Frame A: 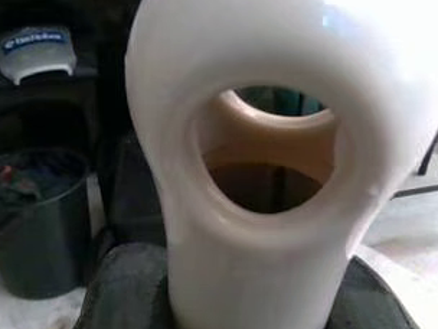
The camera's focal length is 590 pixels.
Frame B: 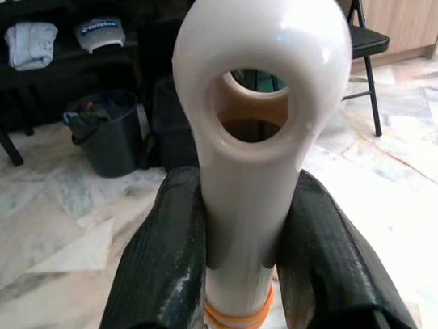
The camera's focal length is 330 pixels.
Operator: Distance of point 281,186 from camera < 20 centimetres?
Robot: yes
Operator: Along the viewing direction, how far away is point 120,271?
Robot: about 6.4 centimetres
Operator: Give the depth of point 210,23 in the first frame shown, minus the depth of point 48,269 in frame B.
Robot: -91.4 centimetres
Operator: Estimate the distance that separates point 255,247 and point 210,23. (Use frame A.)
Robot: about 2.6 centimetres
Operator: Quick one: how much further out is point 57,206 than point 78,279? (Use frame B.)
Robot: about 23.4 centimetres
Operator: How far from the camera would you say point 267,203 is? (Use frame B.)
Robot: about 6.8 centimetres
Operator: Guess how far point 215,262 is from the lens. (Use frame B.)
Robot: about 8.6 centimetres
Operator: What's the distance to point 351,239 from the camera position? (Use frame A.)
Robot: about 6.4 centimetres
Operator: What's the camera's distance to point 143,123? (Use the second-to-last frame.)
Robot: about 6.4 centimetres
